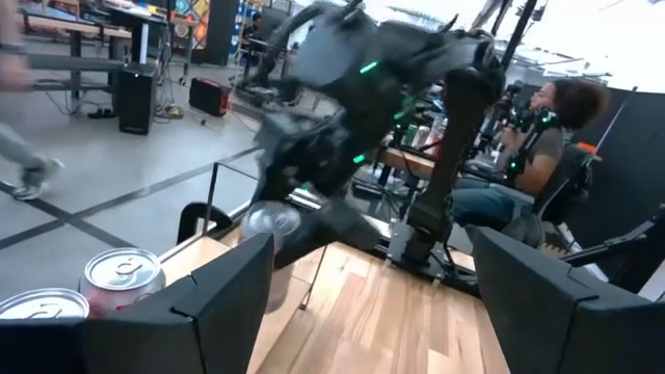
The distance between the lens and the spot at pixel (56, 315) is 0.23 meters.
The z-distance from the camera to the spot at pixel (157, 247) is 1.90 meters.
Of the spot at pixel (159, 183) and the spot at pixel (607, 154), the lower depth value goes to the spot at pixel (159, 183).
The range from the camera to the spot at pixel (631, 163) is 3.08 meters.
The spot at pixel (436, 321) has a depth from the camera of 0.60 meters.
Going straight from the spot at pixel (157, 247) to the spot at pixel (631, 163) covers 3.98 meters.
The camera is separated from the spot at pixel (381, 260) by 0.74 meters.
